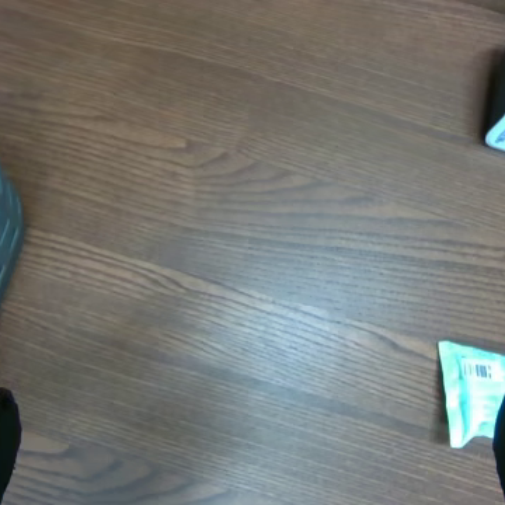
Tell me the distance between the camera and the teal wipes packet at pixel (480, 373).
It's roughly 399 mm from the lens.

Where does the teal wipes packet at pixel (480, 373) sit laterally compared with the fingertips?
It comes to 202 mm right.

